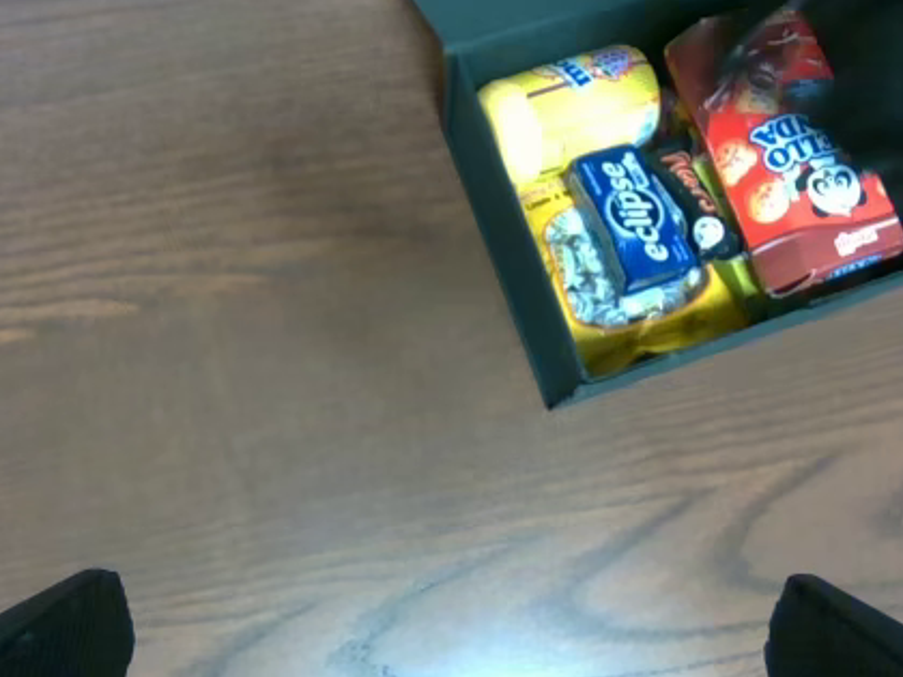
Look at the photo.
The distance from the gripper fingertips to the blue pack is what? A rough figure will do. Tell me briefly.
About 30 centimeters from the blue pack.

